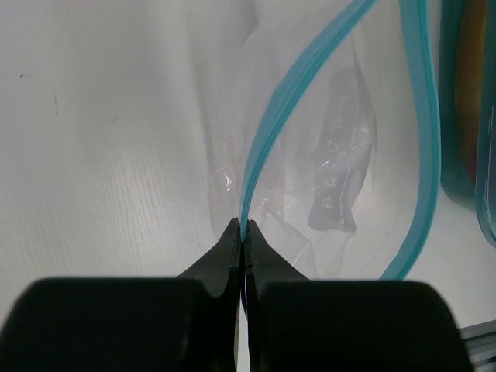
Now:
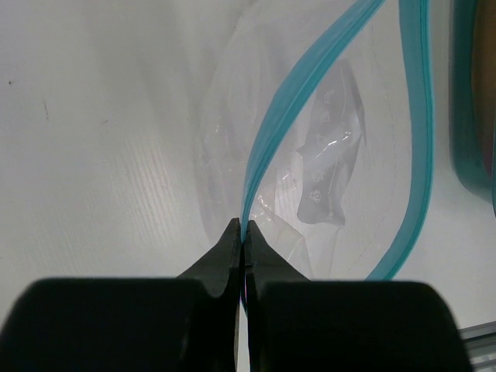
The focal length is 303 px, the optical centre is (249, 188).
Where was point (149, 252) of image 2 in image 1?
[150, 252]
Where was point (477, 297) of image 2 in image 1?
[459, 302]
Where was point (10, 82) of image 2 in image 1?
[21, 76]
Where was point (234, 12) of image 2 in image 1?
[246, 24]
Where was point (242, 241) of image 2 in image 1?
on the gripper
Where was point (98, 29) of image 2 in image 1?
[115, 30]
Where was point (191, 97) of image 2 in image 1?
[201, 100]
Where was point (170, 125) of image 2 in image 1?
[179, 126]
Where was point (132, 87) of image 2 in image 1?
[144, 88]
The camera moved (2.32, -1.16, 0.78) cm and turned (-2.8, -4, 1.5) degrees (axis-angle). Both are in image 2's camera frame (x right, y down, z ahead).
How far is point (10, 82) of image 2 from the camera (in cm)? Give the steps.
Match in image 1: (21, 76)
Lens distortion: small
Without the rotation = (21, 76) rotated by (2.8, 4, -1.5) degrees = (46, 70)
Disparity in x = 46 − 10 = 36 px
Pixels from centre = 46 − 249 = -203 px
Depth = (focal length × move right − pixels from centre × move ahead) ÷ disparity = (303 × 2.32 − (-203) × 0.78) ÷ 36 = (702.96 − (-158.34)) ÷ 36 = 861.3 ÷ 36 = 23.9 cm
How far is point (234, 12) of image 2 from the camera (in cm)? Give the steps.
Match in image 1: (246, 24)
Lens distortion: small
Without the rotation = (246, 24) rotated by (2.8, 4, -1.5) degrees = (263, 4)
Disparity in x = 263 − 234 = 29 px
Pixels from centre = 263 − 249 = 14 px
Depth = (focal length × move right − pixels from centre × move ahead) ÷ disparity = (303 × 2.32 − 14 × 0.78) ÷ 29 = (702.96 − 10.92) ÷ 29 = 692.04 ÷ 29 = 23.9 cm
